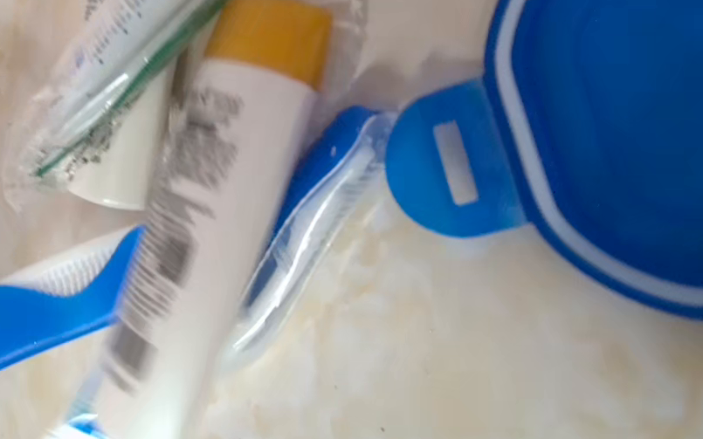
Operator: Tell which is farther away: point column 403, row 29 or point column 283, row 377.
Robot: Point column 283, row 377.
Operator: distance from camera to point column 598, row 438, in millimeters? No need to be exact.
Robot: 153 mm.
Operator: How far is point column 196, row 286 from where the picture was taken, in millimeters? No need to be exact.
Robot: 164 mm.
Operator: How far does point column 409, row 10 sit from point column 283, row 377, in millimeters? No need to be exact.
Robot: 112 mm.
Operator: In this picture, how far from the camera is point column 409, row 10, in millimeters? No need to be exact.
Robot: 166 mm.
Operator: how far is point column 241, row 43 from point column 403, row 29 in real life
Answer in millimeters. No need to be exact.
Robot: 44 mm.
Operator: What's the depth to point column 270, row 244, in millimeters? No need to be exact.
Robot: 173 mm.
